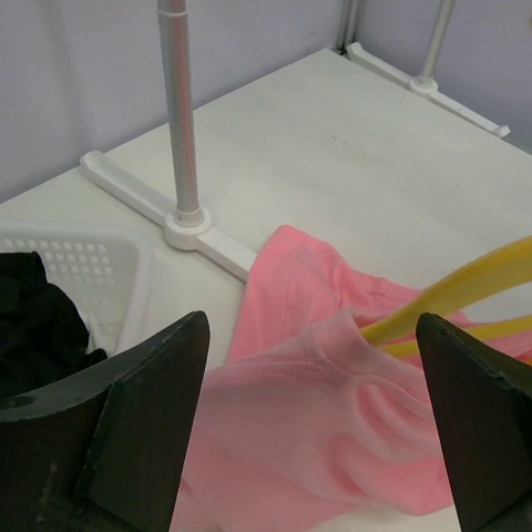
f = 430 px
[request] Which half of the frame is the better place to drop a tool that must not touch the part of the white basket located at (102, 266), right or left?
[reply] right
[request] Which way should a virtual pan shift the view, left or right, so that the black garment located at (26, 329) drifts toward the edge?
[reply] right
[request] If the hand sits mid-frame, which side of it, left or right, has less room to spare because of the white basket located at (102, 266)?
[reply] left
